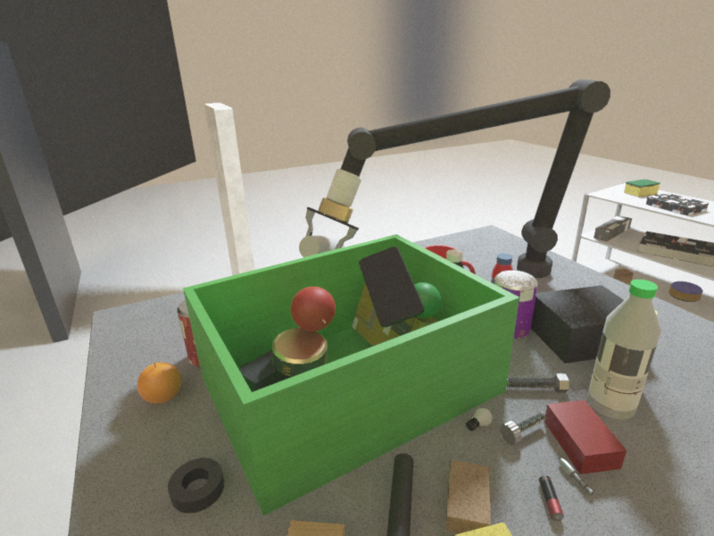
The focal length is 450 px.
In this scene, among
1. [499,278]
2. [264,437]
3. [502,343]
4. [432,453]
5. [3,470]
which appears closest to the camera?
[264,437]

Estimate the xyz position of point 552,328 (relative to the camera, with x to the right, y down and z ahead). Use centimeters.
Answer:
(34.4, 10.6, 79.0)

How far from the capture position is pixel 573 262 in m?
1.127

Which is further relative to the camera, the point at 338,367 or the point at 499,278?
the point at 499,278

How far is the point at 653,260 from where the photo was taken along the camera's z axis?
1.354 m

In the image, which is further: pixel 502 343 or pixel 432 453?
pixel 502 343

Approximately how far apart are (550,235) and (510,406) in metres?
0.482

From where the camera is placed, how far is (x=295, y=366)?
662 mm

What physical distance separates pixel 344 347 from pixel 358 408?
0.277 m

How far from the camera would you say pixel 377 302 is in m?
0.694

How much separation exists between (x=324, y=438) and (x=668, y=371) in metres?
0.591

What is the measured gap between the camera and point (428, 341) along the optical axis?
568 millimetres

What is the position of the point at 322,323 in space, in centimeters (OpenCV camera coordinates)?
(-5.3, 8.7, 69.7)

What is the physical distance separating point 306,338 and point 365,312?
155mm

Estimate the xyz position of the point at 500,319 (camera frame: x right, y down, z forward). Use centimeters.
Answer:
(20.1, 7.2, 63.0)

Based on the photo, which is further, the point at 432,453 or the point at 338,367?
the point at 432,453

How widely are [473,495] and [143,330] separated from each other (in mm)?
693

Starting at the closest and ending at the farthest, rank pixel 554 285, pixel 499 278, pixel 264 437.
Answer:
pixel 264 437 < pixel 499 278 < pixel 554 285

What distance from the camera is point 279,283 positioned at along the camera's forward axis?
2.494 ft

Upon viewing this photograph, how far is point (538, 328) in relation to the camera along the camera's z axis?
2.742 ft

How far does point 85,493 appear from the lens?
0.562m

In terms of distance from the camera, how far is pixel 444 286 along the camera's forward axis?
758 mm

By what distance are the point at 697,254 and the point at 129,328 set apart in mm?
1517
